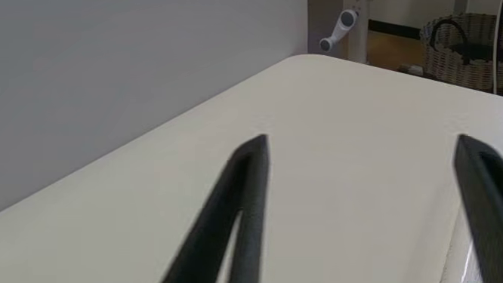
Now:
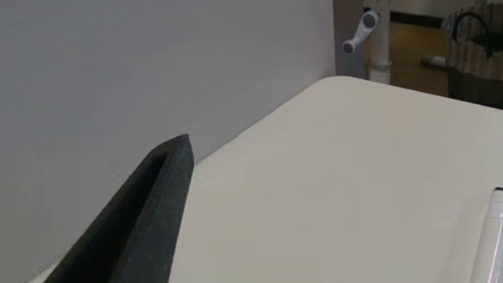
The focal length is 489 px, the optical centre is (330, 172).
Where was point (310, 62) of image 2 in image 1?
[282, 36]
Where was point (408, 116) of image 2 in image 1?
[384, 95]
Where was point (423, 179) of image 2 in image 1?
[397, 155]
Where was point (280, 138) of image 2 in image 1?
[245, 111]
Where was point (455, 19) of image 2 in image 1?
[433, 26]
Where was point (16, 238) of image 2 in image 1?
out of view
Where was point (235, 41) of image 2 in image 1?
out of view
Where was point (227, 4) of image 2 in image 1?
out of view
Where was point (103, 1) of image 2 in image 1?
out of view
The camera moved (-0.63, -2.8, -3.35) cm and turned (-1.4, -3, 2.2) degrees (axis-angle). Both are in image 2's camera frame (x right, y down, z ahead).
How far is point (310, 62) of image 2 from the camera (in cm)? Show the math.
Same point in image 1: (282, 36)
Lens distortion: small
Corrected for the turn = (282, 36) rotated by (1.4, 3, -2.2) degrees = (302, 25)
Parallax in y = 25 - 62 = -37 px
Pixels from centre = 25 - 172 = -147 px
Depth = (focal length × move down - pixels from centre × move ahead) / parallax = (489 × (-2.8) - (-147) × (-3.35)) / (-37) = (-1369.2 - 492.45) / (-37) = -1861.65 / (-37) = 50.3 cm
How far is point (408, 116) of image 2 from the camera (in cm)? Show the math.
Same point in image 1: (384, 95)
Lens distortion: small
Corrected for the turn = (384, 95) rotated by (1.4, 3, -2.2) degrees = (407, 80)
Parallax in y = 80 - 116 = -36 px
Pixels from centre = 80 - 172 = -92 px
Depth = (focal length × move down - pixels from centre × move ahead) / parallax = (489 × (-2.8) - (-92) × (-3.35)) / (-36) = (-1369.2 - 308.2) / (-36) = -1677.4 / (-36) = 46.6 cm
